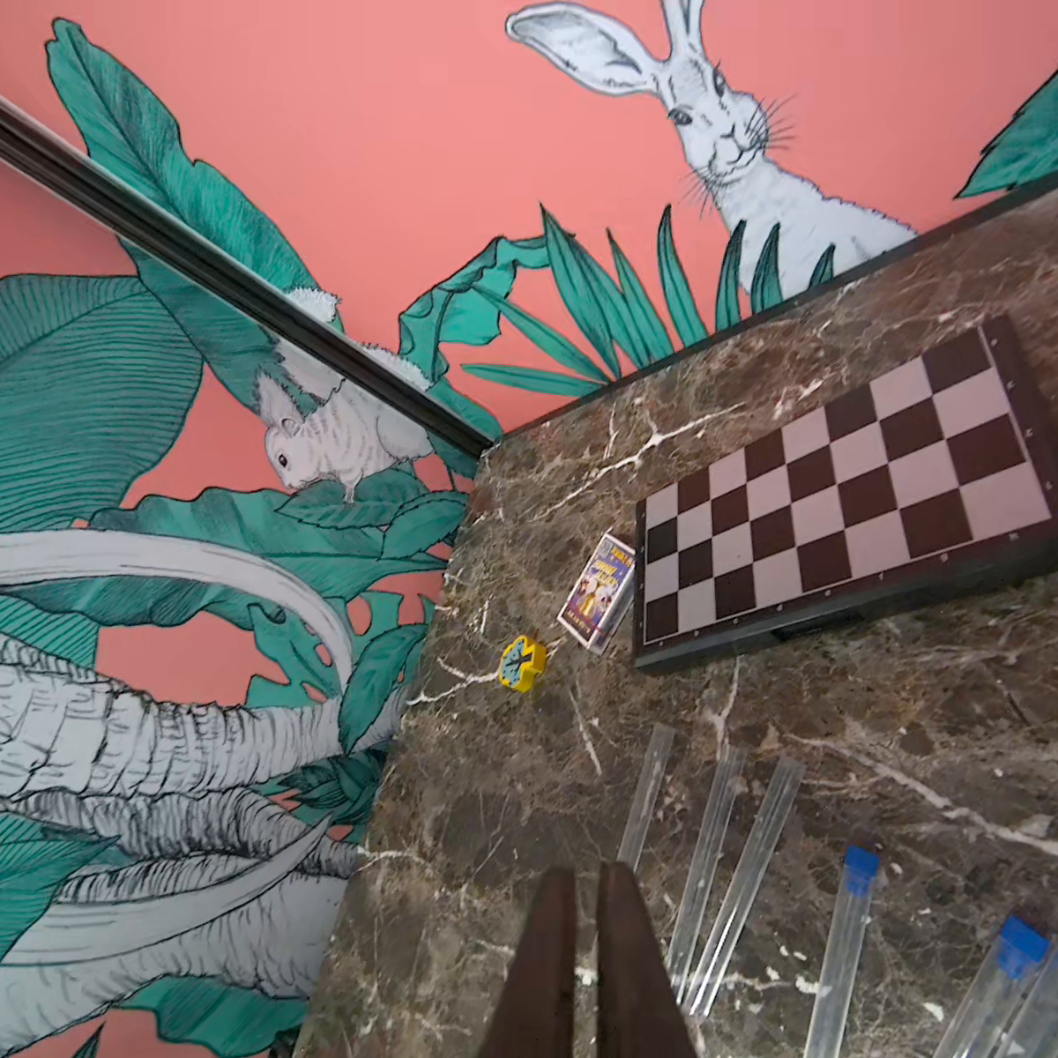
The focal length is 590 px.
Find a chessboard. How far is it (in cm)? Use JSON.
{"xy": [909, 497], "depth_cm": 34.3}
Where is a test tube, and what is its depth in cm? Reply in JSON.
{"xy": [850, 912], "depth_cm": 30.4}
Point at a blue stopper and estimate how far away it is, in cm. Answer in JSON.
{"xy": [862, 861], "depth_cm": 30.4}
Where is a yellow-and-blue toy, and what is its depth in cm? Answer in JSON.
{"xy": [527, 655], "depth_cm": 57.5}
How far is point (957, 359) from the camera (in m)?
0.355
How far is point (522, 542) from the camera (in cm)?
69.2
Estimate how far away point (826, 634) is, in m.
0.378
